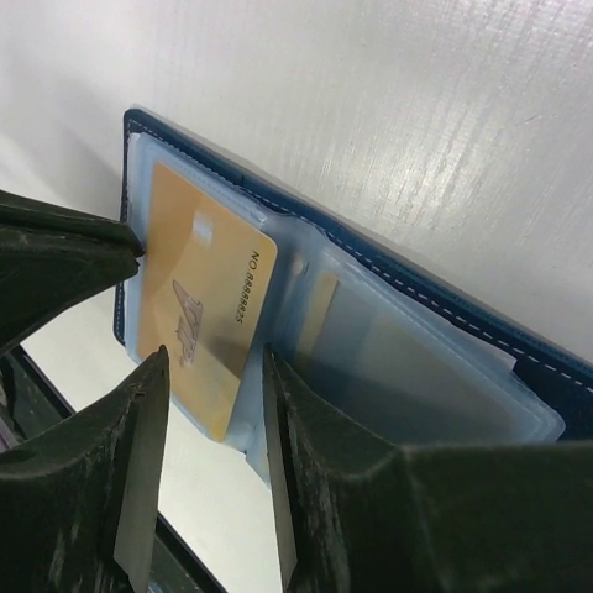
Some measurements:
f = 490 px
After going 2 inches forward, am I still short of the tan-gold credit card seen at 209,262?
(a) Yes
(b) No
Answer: (b) No
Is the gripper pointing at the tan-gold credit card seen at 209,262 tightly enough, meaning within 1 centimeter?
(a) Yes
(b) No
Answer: (b) No
